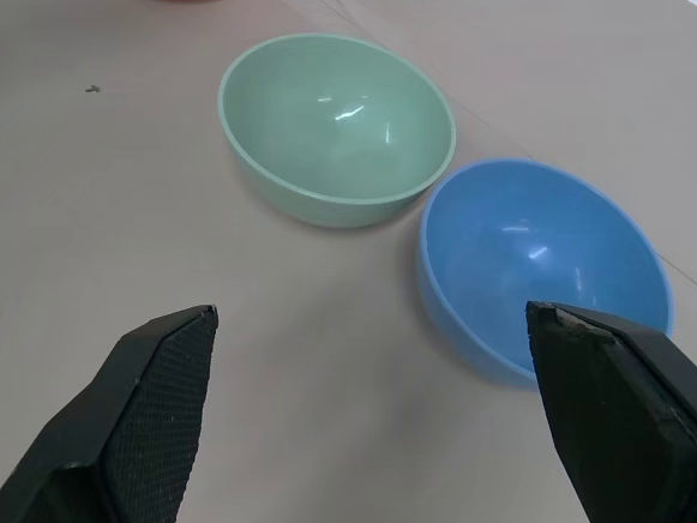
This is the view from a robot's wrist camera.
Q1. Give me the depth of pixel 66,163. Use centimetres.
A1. 27.3 cm.

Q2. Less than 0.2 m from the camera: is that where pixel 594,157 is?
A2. No.

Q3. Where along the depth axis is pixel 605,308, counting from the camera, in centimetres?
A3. 27.5 cm.

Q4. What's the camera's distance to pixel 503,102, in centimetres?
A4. 39.8 cm.

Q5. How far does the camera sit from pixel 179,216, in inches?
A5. 10.7 in.

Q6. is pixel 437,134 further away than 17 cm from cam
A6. Yes.

